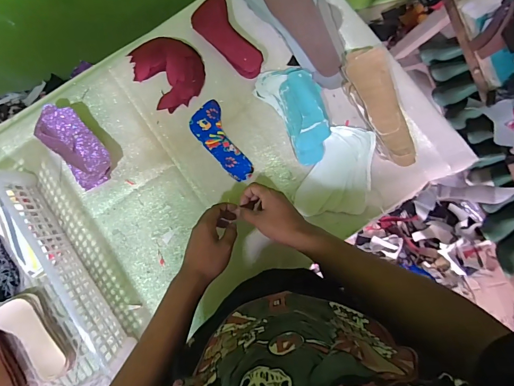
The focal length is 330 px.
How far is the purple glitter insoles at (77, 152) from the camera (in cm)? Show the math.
Edges: (42, 108), (107, 180)
Actual span ≈ 20.2 cm
Span in the image = √((107 − 42)² + (180 − 108)²) = 97 px
Depth = focal length × actual span / span in the image = 330 × 20.2 / 97 = 68.7 cm
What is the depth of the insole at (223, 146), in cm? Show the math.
Edges: (200, 107), (241, 181)
Actual span ≈ 18.0 cm
Span in the image = √((241 − 200)² + (181 − 107)²) = 85 px
Depth = focal length × actual span / span in the image = 330 × 18.0 / 85 = 69.9 cm
